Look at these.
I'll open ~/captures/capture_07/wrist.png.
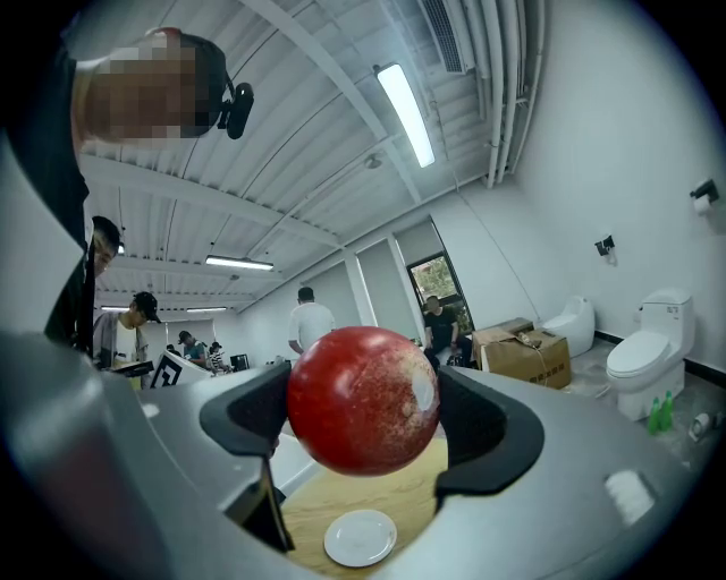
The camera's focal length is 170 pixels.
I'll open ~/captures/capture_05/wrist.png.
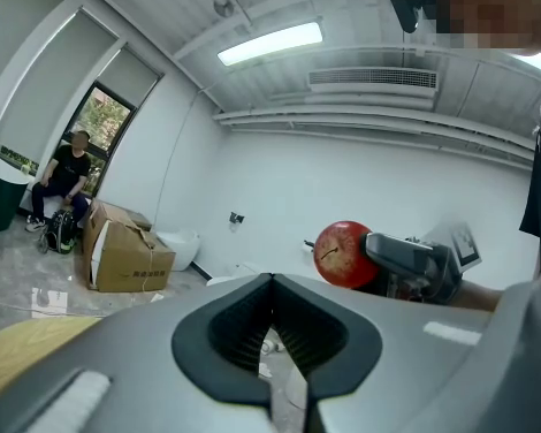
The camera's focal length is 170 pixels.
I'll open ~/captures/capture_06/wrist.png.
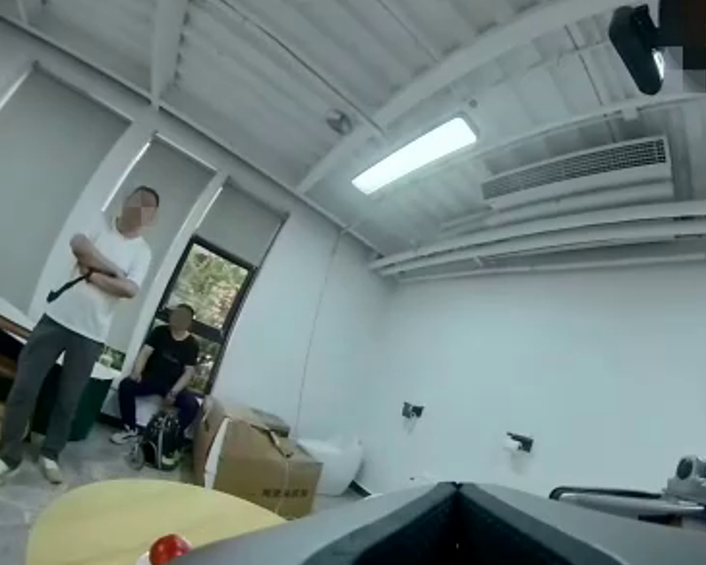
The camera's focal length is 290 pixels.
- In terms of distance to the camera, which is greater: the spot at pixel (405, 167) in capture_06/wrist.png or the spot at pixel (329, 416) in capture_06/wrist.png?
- The spot at pixel (329, 416) in capture_06/wrist.png.
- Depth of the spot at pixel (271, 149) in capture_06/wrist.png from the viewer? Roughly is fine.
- Approx. 3.0 m.
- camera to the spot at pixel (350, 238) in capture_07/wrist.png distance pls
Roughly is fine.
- Approx. 3.2 m.
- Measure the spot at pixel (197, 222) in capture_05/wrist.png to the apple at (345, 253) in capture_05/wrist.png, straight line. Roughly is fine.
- Approx. 3.0 m.
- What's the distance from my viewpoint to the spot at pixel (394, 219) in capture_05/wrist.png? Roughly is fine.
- Approx. 1.6 m.
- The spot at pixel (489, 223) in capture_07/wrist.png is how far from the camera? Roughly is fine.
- Approx. 2.2 m.
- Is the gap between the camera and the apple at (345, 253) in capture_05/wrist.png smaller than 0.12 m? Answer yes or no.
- No.
